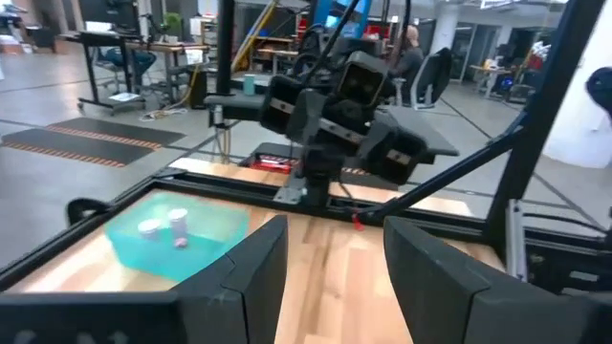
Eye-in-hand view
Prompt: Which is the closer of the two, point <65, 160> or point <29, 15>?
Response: point <65, 160>

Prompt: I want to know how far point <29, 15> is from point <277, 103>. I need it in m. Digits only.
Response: 6.60

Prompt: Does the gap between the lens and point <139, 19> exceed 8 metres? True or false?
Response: false

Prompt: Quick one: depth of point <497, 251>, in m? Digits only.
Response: 0.58

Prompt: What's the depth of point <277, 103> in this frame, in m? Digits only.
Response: 0.36

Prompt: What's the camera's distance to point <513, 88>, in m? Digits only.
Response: 5.53

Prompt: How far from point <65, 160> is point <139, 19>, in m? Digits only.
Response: 2.03

